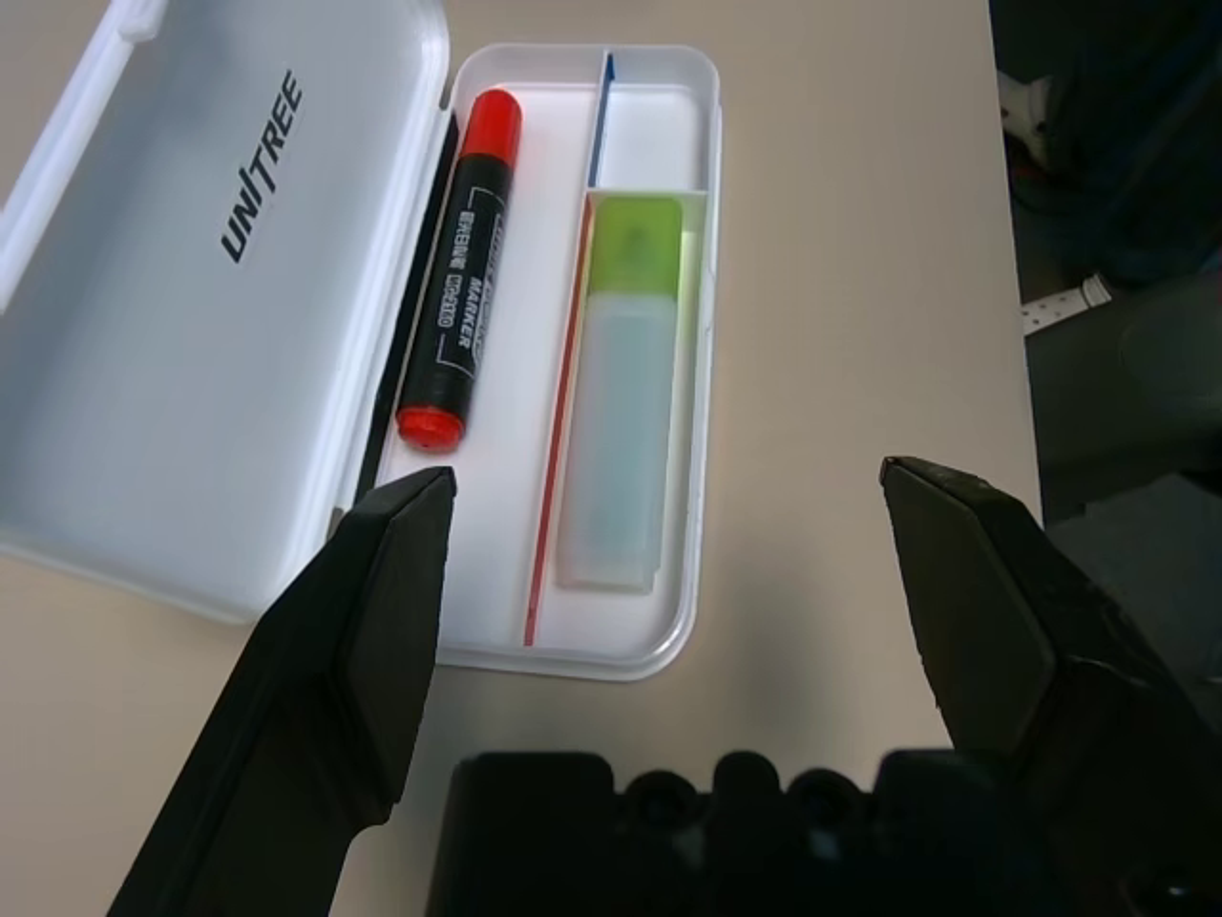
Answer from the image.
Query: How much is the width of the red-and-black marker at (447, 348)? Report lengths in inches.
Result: 0.7 inches
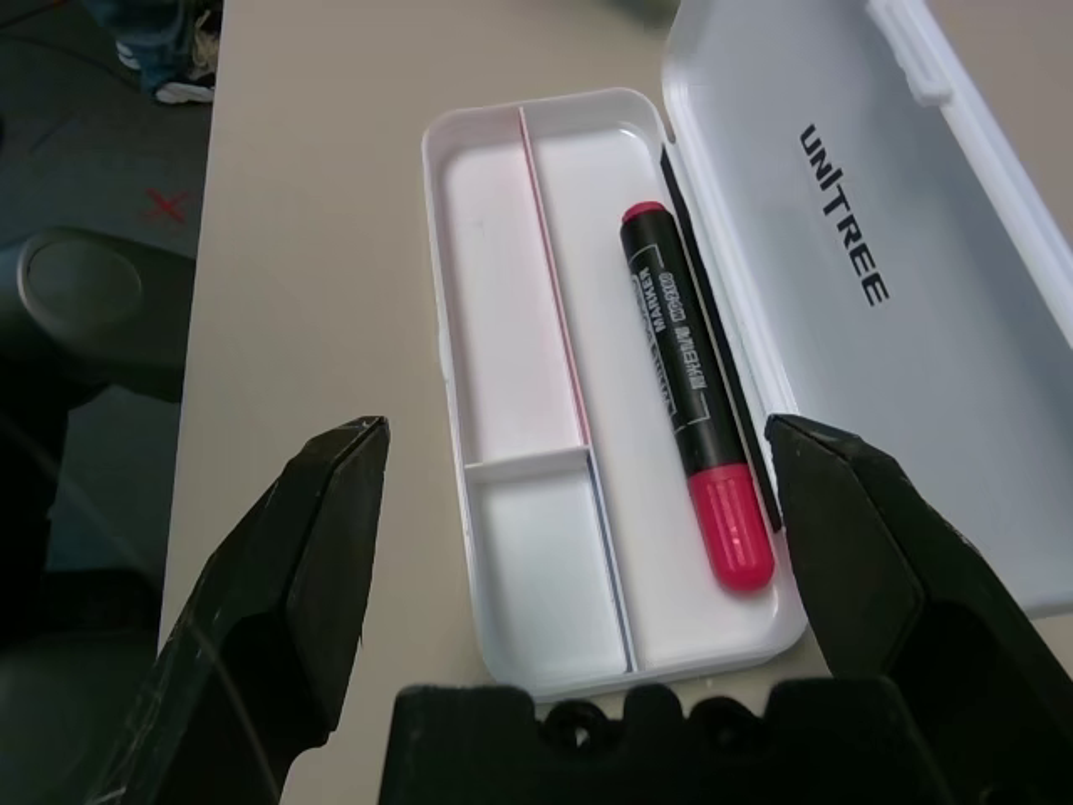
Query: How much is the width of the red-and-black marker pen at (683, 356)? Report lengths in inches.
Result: 0.7 inches
